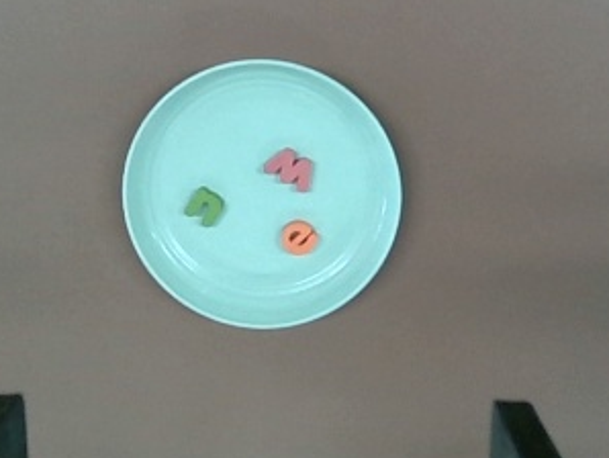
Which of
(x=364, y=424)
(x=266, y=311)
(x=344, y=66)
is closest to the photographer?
(x=344, y=66)

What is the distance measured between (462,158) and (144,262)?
0.244m

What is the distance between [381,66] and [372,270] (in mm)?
147

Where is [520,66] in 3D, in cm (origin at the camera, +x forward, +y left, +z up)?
(55.3, -15.4, 11.6)

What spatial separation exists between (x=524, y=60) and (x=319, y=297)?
0.746ft

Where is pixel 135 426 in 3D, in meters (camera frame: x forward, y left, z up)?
(0.650, 0.133, -0.154)

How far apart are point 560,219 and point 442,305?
0.109 metres

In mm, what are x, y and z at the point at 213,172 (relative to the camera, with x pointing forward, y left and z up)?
(581, 66, 42)

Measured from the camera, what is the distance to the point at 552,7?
1.772ft

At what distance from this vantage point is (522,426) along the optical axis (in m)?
0.137

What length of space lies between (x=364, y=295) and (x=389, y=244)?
0.188 ft

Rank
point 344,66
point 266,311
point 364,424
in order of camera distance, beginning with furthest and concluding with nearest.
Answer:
1. point 364,424
2. point 266,311
3. point 344,66

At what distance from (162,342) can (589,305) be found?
1.073 feet

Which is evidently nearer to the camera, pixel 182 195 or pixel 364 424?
pixel 182 195

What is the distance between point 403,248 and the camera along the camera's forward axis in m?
0.597

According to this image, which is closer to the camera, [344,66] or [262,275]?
[344,66]

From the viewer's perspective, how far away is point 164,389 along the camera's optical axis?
63.9cm

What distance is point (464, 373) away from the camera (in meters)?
0.625

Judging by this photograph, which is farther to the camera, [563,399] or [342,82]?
[563,399]

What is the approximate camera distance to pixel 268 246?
0.597 metres

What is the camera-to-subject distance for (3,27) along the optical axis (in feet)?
1.837

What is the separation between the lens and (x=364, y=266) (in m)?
0.583

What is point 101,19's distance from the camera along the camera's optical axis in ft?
1.822
